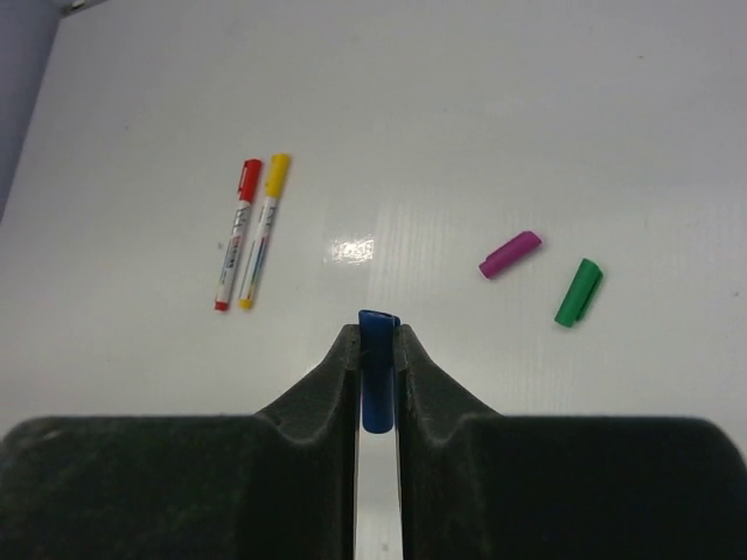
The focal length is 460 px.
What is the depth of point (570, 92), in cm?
31.0
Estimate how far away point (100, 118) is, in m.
0.568
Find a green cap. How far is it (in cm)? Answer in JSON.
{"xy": [587, 279], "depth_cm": 27.0}
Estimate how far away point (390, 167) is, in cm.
36.1
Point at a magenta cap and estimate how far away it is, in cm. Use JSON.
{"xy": [525, 242], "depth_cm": 29.2}
